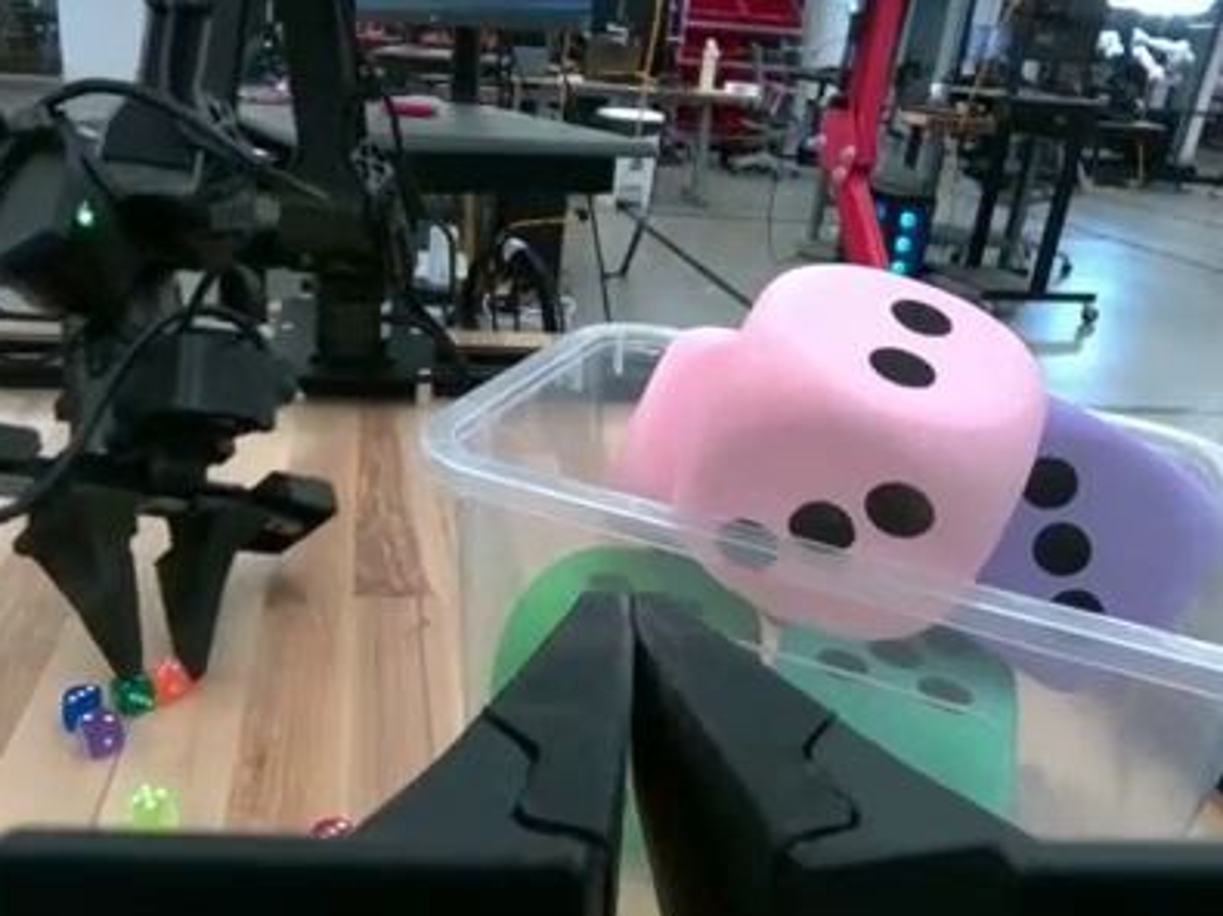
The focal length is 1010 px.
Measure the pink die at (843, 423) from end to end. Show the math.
True size ≈ 10.0 cm
Opposite edges: (756, 599), (913, 283)
Size in the image = √((913 - 756)² + (599 - 283)²) = 353 px
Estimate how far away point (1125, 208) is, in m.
5.652
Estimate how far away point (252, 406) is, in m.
0.422
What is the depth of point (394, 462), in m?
0.656
